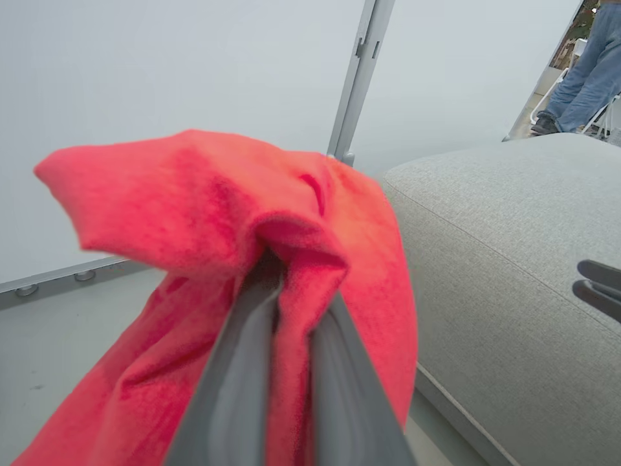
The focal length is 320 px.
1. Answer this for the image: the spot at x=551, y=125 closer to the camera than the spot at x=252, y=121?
nope
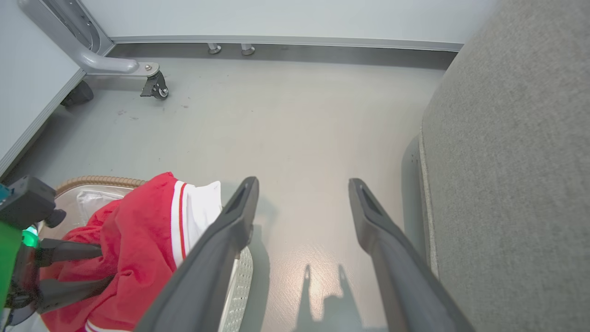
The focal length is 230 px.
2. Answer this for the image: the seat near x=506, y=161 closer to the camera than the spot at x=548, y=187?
nope
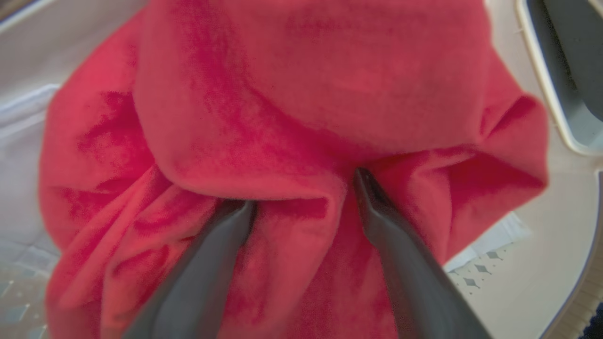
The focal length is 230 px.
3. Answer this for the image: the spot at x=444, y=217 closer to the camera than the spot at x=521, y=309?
yep
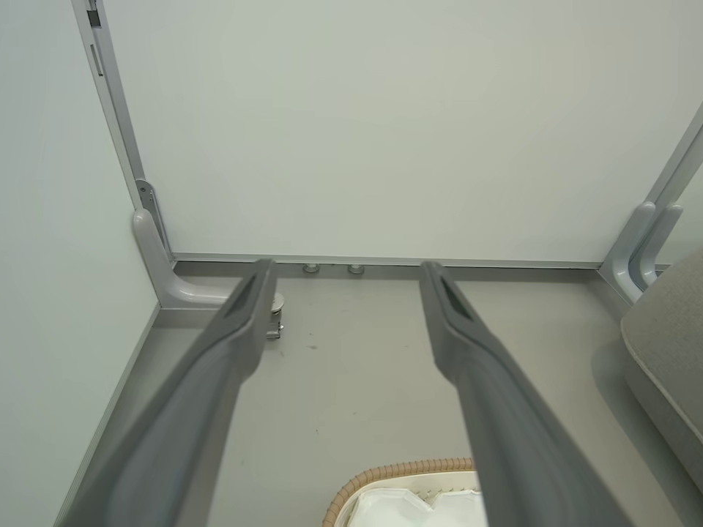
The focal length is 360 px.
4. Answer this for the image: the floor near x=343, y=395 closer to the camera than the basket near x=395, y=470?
nope
